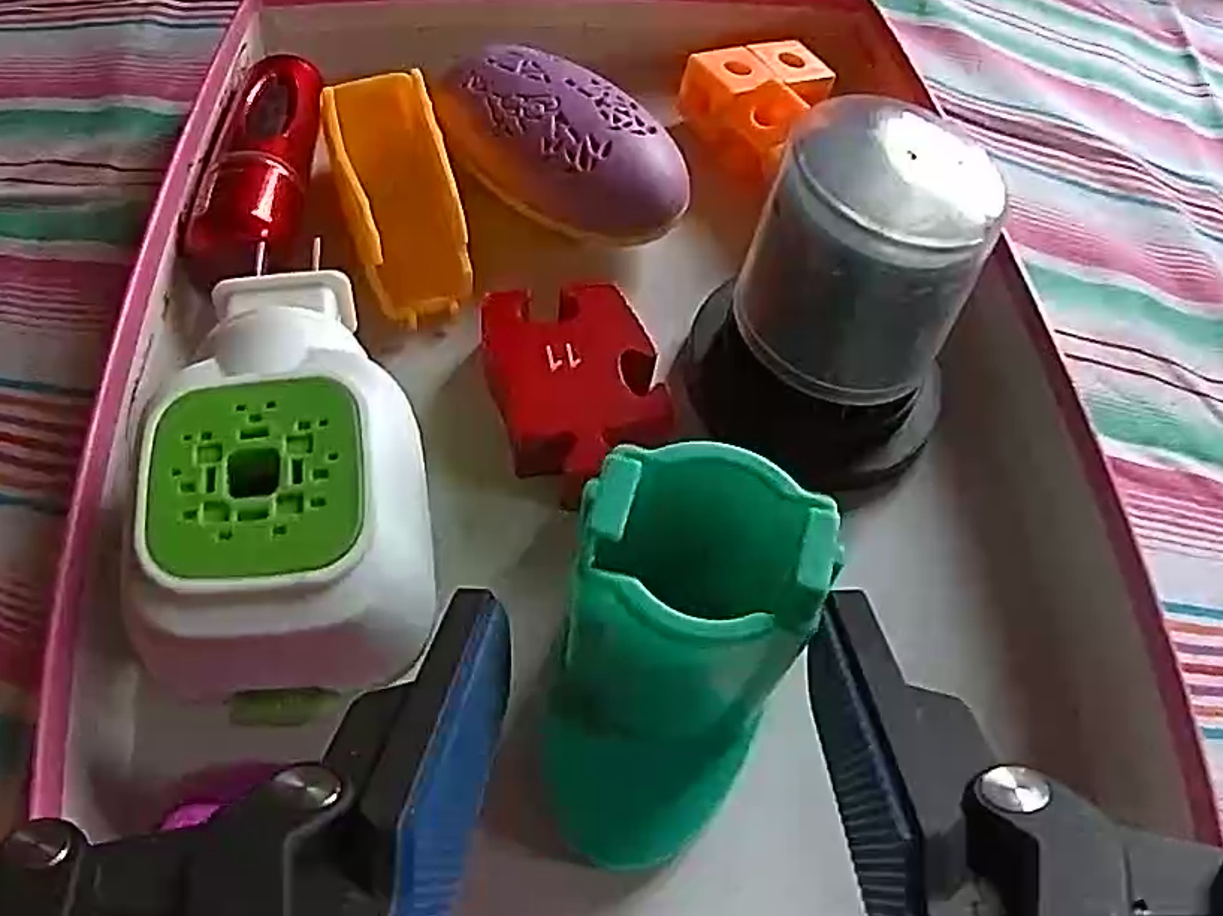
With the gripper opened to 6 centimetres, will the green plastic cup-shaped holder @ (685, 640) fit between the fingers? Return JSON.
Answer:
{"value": true}
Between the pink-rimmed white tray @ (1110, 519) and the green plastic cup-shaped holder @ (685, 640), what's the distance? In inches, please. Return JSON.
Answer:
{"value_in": 3.9}
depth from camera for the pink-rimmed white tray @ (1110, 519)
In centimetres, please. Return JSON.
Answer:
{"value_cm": 15.9}
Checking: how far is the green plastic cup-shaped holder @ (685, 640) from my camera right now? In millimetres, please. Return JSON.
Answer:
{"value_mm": 107}
